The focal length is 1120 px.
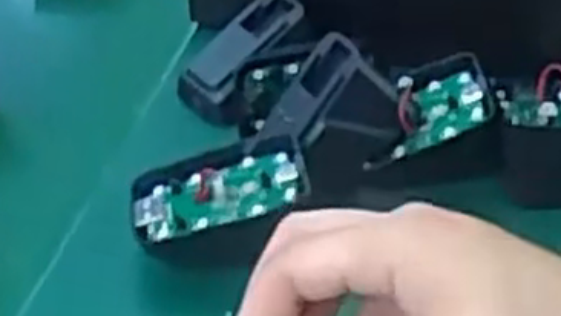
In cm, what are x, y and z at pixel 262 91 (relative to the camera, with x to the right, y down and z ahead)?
(-0.8, -2.9, 49.2)

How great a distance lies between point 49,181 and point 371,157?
155 mm

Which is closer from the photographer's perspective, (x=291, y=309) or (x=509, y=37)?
(x=291, y=309)

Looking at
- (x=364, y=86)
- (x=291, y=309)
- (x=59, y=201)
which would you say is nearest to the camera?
(x=291, y=309)

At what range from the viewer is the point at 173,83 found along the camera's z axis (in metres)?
0.55

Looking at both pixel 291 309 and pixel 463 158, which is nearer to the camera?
pixel 291 309

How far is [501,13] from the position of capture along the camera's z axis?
0.53 meters

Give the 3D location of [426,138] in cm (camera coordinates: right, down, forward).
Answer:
(6.1, -0.8, 47.2)

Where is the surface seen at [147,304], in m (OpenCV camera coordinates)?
(-0.054, 0.059, 0.455)

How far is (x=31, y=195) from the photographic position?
0.52 m

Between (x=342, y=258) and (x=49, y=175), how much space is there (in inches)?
9.72

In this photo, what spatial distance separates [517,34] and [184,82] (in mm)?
158

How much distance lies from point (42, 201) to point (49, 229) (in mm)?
17

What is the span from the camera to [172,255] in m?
0.43

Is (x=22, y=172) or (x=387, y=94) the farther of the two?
(x=22, y=172)

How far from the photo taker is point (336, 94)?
17.96 inches

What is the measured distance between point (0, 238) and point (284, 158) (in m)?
0.14

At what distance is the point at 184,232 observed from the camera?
0.43 metres

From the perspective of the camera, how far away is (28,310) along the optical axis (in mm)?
478

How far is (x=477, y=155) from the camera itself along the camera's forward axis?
47.4 cm

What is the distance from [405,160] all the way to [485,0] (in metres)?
0.10

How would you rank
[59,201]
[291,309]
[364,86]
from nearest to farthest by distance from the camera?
[291,309], [364,86], [59,201]

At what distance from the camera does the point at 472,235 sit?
1.007 feet
